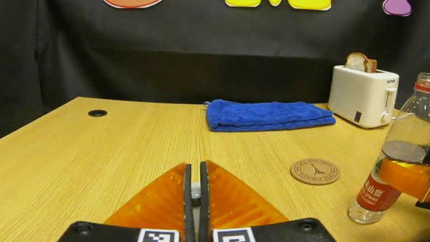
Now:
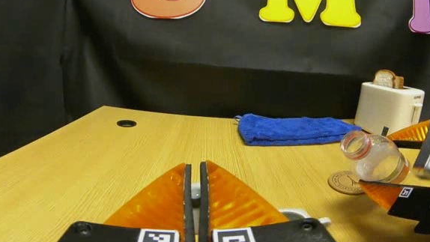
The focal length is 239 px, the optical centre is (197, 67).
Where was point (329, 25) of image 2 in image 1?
[298, 8]
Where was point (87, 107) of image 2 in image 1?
[63, 99]
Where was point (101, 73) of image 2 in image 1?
[75, 65]
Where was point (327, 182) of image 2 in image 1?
[289, 170]
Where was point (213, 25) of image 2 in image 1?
[180, 13]
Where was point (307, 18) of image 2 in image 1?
[274, 2]
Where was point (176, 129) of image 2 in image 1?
[144, 117]
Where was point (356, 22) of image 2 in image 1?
[326, 5]
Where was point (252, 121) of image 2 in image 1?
[219, 106]
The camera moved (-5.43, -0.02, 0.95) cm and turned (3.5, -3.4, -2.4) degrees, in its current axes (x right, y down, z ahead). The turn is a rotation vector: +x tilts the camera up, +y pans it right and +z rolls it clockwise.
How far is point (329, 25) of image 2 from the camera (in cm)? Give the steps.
In image 1: (298, 8)
Lens distortion: too large to triangulate
Estimated depth ≈ 65.4 cm
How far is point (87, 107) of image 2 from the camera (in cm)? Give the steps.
In image 1: (63, 99)
Lens distortion: too large to triangulate
Estimated depth ≈ 80.4 cm
